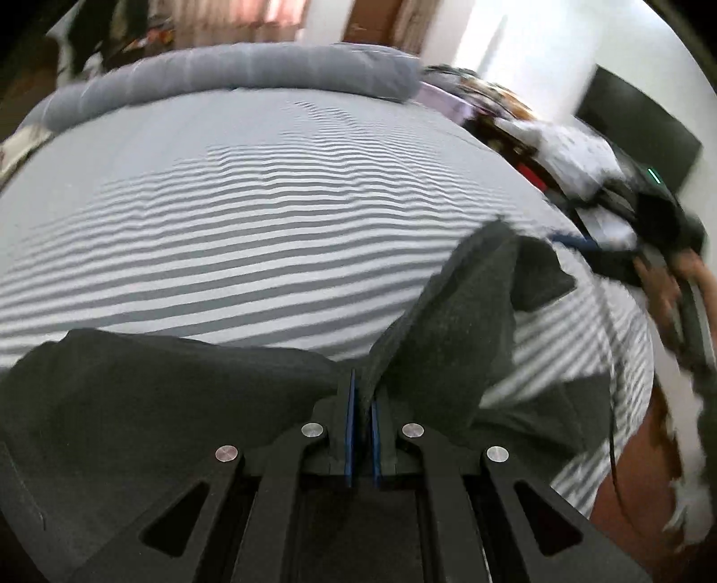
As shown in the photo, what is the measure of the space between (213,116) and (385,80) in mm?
673

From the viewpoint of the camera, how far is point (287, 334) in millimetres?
184

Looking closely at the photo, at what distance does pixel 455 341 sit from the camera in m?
0.149

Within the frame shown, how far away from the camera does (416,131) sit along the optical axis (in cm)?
60.2

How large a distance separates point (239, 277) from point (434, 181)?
13.68 inches

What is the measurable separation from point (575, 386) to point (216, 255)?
379 mm

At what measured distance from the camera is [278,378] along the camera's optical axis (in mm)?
148

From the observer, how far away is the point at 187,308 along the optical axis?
0.171 meters

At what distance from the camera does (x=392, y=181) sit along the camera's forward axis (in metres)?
0.359

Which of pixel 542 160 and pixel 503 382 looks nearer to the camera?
pixel 503 382

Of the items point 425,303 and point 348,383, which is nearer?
point 348,383

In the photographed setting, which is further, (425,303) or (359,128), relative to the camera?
(359,128)

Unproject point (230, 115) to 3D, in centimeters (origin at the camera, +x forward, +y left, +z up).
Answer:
(41.2, 26.0, 37.5)

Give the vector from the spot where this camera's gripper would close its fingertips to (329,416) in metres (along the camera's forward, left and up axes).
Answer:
(-0.045, 0.010, -0.003)

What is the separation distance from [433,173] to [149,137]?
20.22 inches

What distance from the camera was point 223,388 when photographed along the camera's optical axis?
14.2 centimetres

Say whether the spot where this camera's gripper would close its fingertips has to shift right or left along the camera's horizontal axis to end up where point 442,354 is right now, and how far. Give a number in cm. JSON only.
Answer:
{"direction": "right", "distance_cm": 4.6}

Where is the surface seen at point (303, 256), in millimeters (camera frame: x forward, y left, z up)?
(230, 49, 40)

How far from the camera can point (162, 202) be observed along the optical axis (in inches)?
8.94

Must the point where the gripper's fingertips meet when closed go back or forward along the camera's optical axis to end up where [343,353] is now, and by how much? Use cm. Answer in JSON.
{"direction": "forward", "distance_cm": 5.7}

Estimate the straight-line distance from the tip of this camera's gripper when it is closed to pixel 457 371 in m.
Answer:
0.057

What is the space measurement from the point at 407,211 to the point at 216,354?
0.263 meters

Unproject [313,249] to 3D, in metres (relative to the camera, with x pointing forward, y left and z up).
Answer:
(0.238, 0.041, 0.047)

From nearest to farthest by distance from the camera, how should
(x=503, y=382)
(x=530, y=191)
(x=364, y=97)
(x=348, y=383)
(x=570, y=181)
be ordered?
(x=348, y=383)
(x=503, y=382)
(x=530, y=191)
(x=364, y=97)
(x=570, y=181)

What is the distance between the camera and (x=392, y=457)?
68 millimetres

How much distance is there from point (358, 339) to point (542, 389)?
18.8cm

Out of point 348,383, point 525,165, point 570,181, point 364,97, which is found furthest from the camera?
point 525,165
